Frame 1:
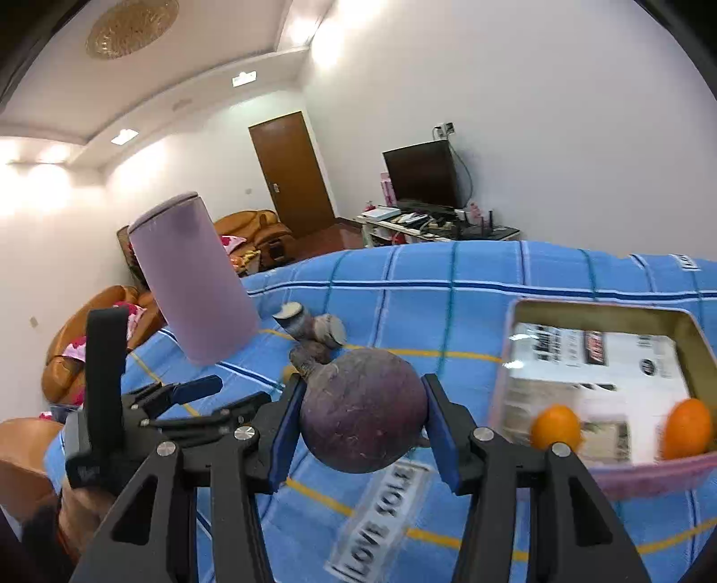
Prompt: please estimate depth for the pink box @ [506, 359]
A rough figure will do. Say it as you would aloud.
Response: two hundred one millimetres

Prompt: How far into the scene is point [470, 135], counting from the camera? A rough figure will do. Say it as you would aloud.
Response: one thousand two hundred ninety-eight millimetres

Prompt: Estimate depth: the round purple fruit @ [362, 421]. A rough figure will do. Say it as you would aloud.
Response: eighty-seven millimetres

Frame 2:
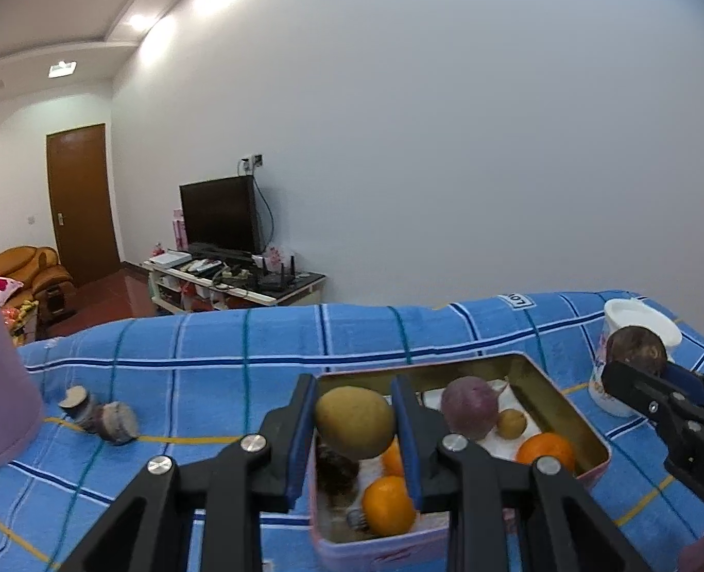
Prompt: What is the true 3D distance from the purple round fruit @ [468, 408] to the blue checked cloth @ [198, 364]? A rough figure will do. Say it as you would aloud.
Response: two hundred forty-nine millimetres

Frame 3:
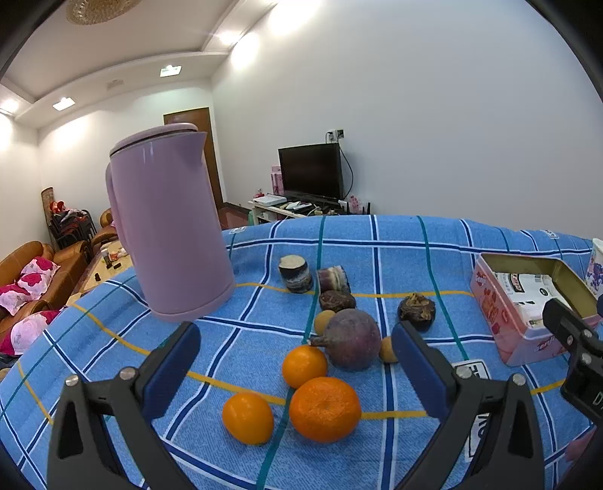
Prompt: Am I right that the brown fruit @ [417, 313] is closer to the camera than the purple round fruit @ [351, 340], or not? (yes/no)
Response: no

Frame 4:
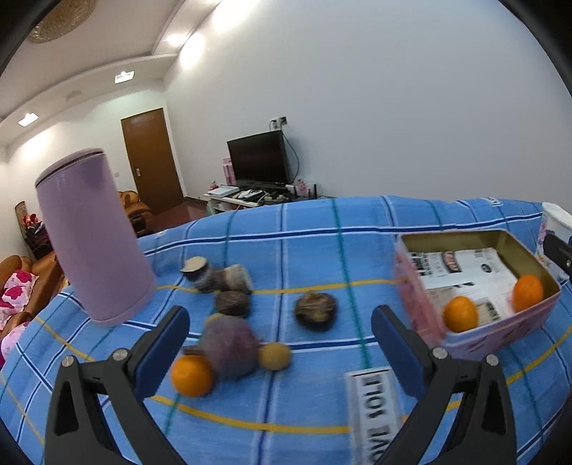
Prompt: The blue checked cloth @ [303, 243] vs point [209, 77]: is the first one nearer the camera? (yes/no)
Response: yes

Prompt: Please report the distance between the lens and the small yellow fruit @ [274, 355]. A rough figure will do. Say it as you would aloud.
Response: one hundred fifty-five millimetres

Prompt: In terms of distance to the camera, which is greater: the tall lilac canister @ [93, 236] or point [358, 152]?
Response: point [358, 152]

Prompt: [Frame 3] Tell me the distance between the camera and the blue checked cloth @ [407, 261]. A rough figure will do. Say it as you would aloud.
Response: two hundred ninety-two millimetres

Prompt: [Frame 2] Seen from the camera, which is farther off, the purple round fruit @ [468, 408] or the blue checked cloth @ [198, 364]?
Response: the blue checked cloth

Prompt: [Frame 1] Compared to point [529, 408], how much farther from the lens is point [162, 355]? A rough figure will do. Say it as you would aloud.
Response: two hundred twelve millimetres

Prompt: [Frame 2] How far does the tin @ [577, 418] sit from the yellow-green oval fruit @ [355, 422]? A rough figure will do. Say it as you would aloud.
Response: two hundred millimetres

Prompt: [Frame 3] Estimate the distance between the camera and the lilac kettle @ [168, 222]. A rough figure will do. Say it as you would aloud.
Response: two hundred twenty-one millimetres

